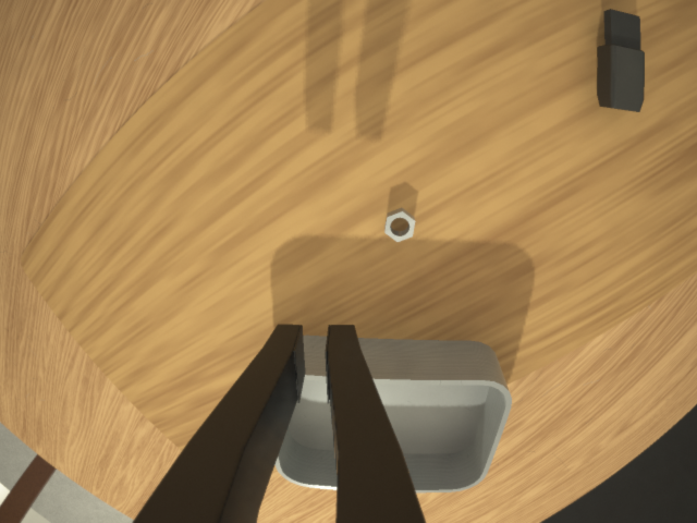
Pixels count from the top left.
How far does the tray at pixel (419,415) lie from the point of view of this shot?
Roughly 8.9 inches from the viewpoint.

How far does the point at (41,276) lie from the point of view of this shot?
Roughly 8.5 inches from the viewpoint.

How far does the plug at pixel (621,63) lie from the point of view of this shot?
Roughly 4.9 inches from the viewpoint.

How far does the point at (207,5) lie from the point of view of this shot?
Roughly 5.8 inches from the viewpoint.

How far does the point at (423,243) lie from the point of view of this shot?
Roughly 7.3 inches from the viewpoint.

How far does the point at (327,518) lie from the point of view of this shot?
Roughly 11.5 inches from the viewpoint.

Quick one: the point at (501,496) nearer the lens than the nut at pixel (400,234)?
nope

